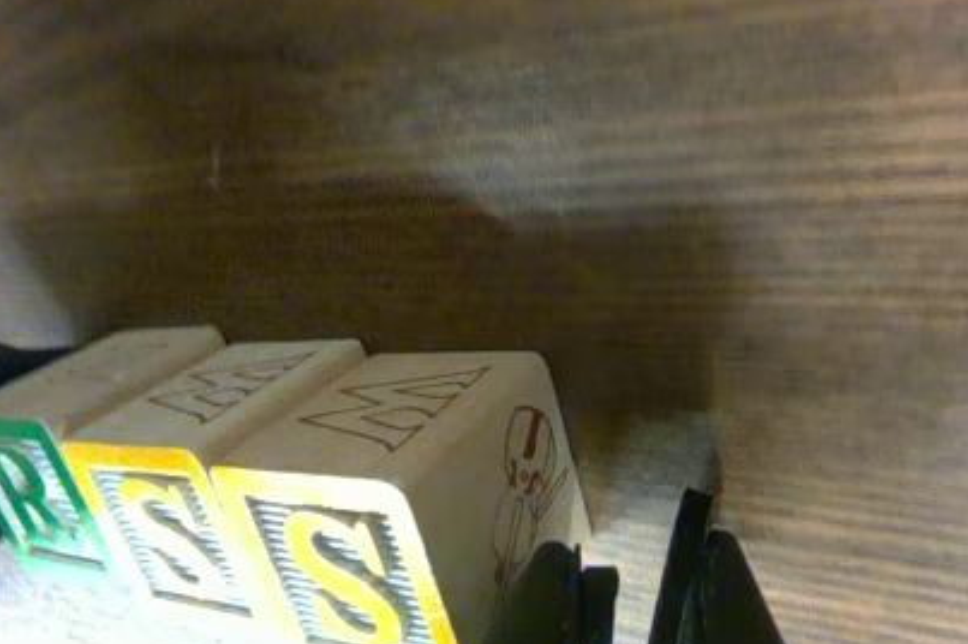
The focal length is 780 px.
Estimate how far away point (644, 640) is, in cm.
11.7
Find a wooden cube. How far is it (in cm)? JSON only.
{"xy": [395, 493], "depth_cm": 7.9}
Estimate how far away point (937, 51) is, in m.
0.071
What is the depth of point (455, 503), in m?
0.086
